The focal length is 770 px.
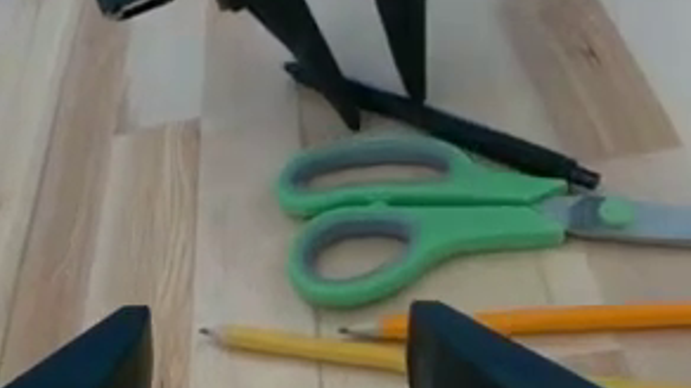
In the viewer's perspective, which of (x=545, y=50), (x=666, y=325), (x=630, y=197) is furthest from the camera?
(x=545, y=50)

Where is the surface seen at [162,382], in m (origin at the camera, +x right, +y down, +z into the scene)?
(-0.063, 0.064, 0.254)

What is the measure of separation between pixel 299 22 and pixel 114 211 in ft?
0.36

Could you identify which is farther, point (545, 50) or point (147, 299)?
point (545, 50)

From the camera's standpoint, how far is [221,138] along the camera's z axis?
1.095 ft

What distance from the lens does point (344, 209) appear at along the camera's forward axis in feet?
0.93

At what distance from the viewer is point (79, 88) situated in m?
0.38

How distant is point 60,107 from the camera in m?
0.37

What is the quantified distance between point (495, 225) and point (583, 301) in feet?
0.12

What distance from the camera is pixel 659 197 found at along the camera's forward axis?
0.897 ft

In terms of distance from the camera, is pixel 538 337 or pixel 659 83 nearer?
pixel 538 337

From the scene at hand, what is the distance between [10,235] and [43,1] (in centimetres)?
19.7

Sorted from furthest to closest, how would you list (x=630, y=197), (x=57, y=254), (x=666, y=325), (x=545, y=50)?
(x=545, y=50)
(x=57, y=254)
(x=630, y=197)
(x=666, y=325)

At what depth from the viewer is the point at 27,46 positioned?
0.42 m

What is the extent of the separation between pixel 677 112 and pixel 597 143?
0.03m

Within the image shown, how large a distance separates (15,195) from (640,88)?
264 mm

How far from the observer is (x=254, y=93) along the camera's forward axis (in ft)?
1.15

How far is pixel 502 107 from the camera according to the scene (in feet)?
1.03

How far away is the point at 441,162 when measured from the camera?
0.966 feet

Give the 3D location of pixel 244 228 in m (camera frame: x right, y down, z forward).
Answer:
(-0.040, 0.013, 0.296)

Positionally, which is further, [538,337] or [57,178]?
[57,178]

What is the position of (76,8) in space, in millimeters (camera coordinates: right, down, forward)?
(-160, -111, 438)

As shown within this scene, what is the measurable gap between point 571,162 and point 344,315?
0.315ft
